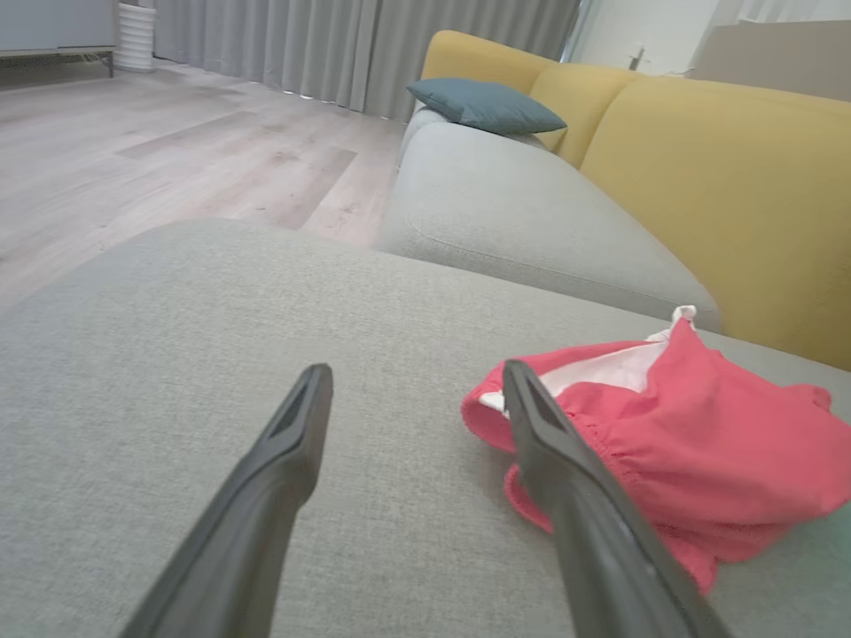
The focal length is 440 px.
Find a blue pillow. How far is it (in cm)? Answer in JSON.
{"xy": [481, 105], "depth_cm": 156.5}
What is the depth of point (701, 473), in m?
0.185
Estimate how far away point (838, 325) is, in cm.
60.9
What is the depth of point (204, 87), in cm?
277.0
